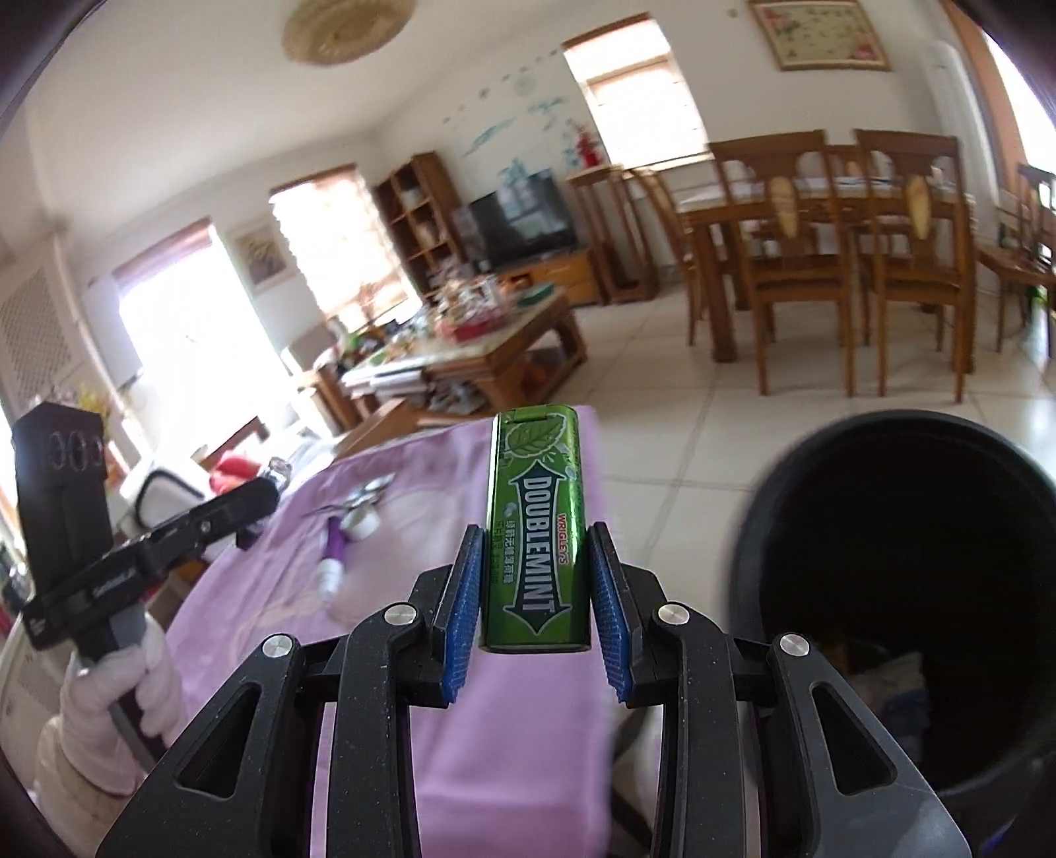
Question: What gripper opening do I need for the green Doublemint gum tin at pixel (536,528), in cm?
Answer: About 2.9 cm.

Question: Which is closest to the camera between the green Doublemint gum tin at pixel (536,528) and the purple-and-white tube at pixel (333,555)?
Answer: The green Doublemint gum tin.

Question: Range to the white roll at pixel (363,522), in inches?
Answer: About 15.2 in.

